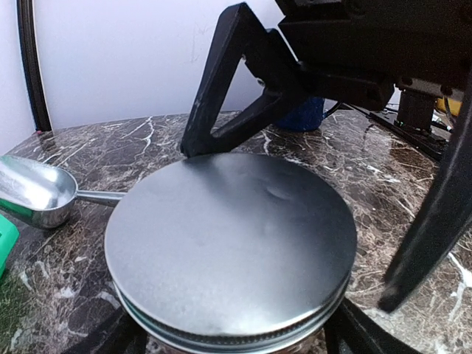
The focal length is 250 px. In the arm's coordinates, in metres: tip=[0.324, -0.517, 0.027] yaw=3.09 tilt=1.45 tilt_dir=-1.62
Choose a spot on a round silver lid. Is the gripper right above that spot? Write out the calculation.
Round silver lid: pixel (228, 245)
Going straight down, the gripper lands at: (236, 312)
Error right in the image ≈ -0.001 m
Error up in the image ≈ 0.000 m
Image right, in the arm's axes = (cos(yaw), sin(yaw)) = (cos(3.09), sin(3.09)) = (-0.999, 0.052)
Image up, in the arm's axes = (-sin(yaw), cos(yaw)) = (-0.052, -0.999)
Move = error right · image right + error up · image up = -0.001 · (-0.999, 0.052) + 0.000 · (-0.052, -0.999) = (0.001, 0.000) m
Target = tip + move = (0.324, -0.517) + (0.001, 0.000) = (0.325, -0.517) m
Distance to move = √(0.001² + 0.000²) = 0.001 m
Lined up (within 0.02 m)? 0.001 < 0.02, so yes
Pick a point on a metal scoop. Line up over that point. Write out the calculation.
Metal scoop: pixel (40, 192)
Going straight down, the gripper lands at: (236, 312)
Error right in the image ≈ -0.167 m
Error up in the image ≈ 0.092 m
Image right, in the arm's axes = (cos(yaw), sin(yaw)) = (cos(3.09), sin(3.09)) = (-0.999, 0.052)
Image up, in the arm's axes = (-sin(yaw), cos(yaw)) = (-0.052, -0.999)
Move = error right · image right + error up · image up = -0.167 · (-0.999, 0.052) + 0.092 · (-0.052, -0.999) = (0.162, -0.101) m
Target = tip + move = (0.324, -0.517) + (0.162, -0.101) = (0.486, -0.618) m
Distance to move = √(0.162² + (-0.101)²) = 0.191 m
Already lined up (within 0.02 m)? 0.191 ≥ 0.02, so no
